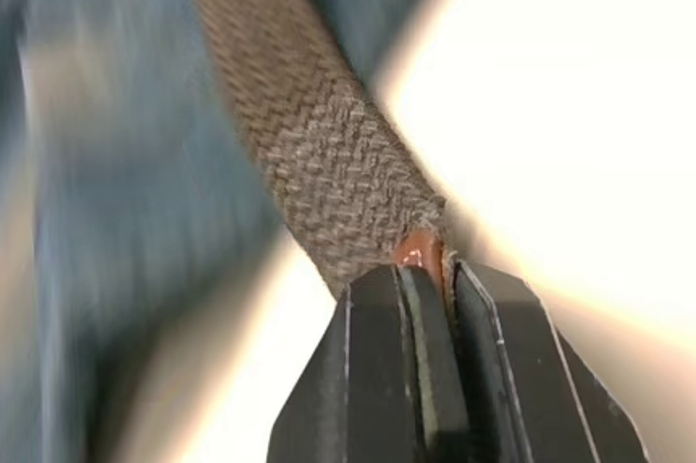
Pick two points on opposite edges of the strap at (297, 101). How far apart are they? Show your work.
Real size ≈ 2.9 cm
Endpoints: (241, 136), (350, 69)
Size in the image = √((350 − 241)² + (136 − 69)²) = 128 px
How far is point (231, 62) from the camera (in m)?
0.151
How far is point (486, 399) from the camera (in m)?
0.067
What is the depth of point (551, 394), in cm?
6.3
